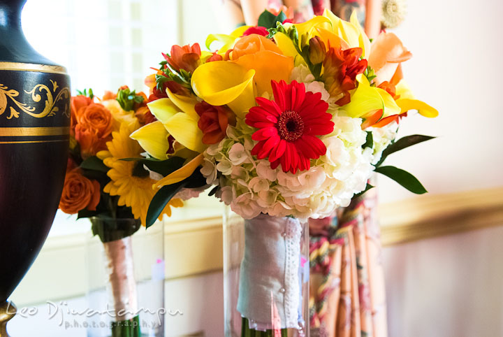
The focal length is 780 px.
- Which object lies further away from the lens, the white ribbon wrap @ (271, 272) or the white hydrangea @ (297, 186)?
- the white ribbon wrap
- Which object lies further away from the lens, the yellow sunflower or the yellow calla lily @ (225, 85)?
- the yellow sunflower
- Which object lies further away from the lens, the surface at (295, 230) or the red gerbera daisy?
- the surface at (295, 230)
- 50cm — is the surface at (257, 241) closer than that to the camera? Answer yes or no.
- no
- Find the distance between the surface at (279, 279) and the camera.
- 88.8cm
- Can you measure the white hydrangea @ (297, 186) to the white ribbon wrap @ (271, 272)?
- 15.6cm
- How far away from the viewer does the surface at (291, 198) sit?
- 78.6cm
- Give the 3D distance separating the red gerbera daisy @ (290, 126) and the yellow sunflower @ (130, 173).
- 24.0cm
